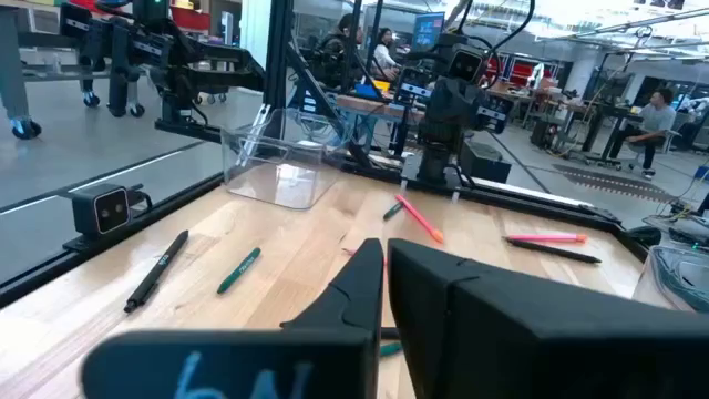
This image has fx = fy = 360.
Query: To keep the dark green pen seen at (255,254) from colliding with the black pen seen at (146,288), which sideways direction in the image should it not be moved, left or right?
Result: Left.
Query: From the camera's view, would pushing the black pen seen at (146,288) on its right side make it slide toward the dark green pen seen at (255,254)?
Result: No.
